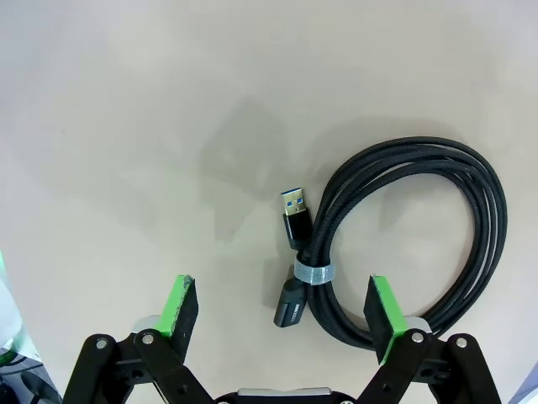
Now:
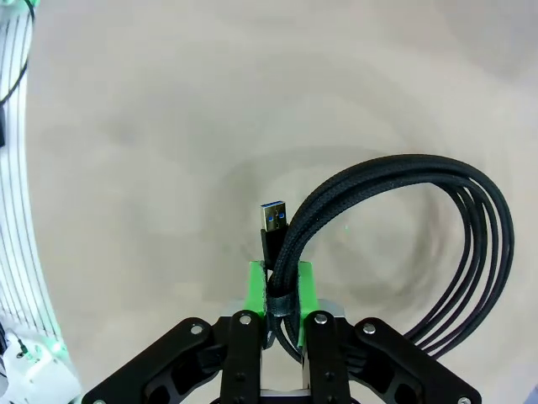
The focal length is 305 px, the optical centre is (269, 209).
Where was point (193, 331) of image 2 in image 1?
on the gripper
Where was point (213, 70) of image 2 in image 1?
out of view
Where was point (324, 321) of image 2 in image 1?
on the gripper
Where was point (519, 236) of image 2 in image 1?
out of view
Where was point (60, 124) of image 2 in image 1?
out of view
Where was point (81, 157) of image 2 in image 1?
out of view
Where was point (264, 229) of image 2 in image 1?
moved
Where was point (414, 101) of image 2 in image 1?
out of view
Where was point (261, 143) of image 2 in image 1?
out of view
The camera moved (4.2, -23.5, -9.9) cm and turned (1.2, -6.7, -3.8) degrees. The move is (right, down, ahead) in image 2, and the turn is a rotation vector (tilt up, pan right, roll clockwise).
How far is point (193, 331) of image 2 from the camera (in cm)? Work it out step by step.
In image 1: it moves with the camera, so can't triangulate
Depth by eye: about 9.7 cm
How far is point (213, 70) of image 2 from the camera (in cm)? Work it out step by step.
In image 1: out of view, so can't triangulate
Depth by eye: about 16.9 cm
